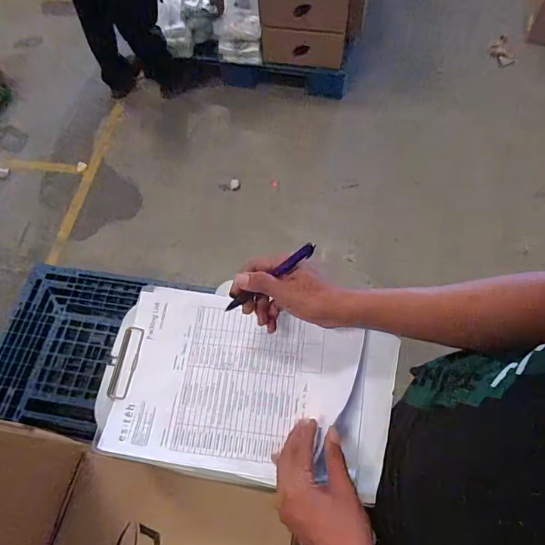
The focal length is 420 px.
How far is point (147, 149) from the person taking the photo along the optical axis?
1978 mm

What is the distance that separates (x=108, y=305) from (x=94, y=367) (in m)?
0.22

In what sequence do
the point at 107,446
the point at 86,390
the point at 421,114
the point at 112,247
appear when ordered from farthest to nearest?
the point at 112,247 > the point at 421,114 > the point at 86,390 > the point at 107,446

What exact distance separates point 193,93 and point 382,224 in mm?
1223

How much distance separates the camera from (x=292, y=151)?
83.51 inches

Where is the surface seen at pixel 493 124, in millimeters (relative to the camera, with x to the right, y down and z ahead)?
(927, -622, 1775)

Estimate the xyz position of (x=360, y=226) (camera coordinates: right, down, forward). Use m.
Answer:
(0.380, -0.198, 1.812)

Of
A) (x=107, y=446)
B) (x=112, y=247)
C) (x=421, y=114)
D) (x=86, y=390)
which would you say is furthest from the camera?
(x=112, y=247)

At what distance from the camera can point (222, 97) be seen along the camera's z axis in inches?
88.11

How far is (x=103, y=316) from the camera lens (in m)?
1.47

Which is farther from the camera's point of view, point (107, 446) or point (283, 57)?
point (283, 57)

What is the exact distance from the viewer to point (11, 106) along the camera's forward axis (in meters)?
2.08

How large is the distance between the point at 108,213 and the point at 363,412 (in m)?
1.67

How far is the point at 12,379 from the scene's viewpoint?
4.547 feet

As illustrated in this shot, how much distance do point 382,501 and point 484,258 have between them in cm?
160.4

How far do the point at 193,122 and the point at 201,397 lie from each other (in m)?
1.78

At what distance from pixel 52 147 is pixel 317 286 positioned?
215.0cm

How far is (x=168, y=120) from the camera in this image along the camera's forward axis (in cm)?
202.6

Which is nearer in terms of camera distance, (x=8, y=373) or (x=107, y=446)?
(x=107, y=446)

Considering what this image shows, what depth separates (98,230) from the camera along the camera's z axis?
1.91 metres

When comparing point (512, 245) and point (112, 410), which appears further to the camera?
point (512, 245)

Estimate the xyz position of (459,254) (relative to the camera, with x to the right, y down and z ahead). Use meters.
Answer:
(0.791, -0.077, 1.787)

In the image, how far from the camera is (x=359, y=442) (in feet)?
1.66
